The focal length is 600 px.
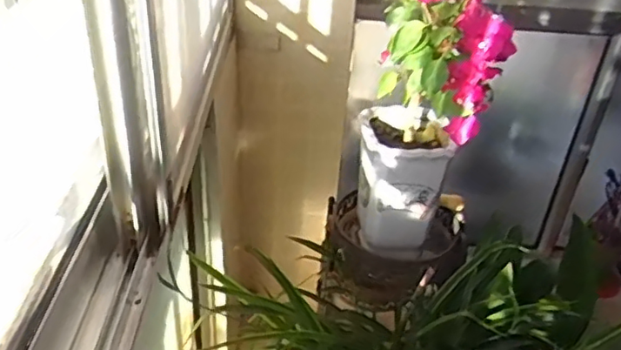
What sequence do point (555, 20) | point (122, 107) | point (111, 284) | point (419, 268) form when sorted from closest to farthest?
point (122, 107) < point (111, 284) < point (419, 268) < point (555, 20)

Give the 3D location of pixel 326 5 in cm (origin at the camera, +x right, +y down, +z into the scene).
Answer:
(3.4, -35.3, 125.1)

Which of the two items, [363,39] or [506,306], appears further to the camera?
[363,39]

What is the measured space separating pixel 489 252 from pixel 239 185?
2.164 ft

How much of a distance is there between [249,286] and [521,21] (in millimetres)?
1035

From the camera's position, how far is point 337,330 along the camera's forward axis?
3.323 feet

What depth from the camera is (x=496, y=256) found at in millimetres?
1078

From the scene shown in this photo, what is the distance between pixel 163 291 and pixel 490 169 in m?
1.29

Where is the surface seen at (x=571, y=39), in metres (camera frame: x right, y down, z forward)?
(0.697, -0.360, 1.597)

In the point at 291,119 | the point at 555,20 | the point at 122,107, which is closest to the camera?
the point at 122,107

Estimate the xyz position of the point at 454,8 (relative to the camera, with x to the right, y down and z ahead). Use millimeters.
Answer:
(216, -250, 899)

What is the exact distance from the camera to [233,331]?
4.033 ft

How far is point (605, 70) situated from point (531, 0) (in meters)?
0.34

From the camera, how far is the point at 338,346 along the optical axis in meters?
0.94

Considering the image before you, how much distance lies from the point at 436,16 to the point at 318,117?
587mm

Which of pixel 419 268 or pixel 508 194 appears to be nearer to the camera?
pixel 419 268

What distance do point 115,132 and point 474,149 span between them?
57.43 inches

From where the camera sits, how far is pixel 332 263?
114.8cm

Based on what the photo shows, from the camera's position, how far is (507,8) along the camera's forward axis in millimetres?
1576

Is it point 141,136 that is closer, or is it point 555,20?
point 141,136

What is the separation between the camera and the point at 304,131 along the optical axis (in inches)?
57.51

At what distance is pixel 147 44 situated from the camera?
540 millimetres

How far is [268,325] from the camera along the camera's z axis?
3.432ft
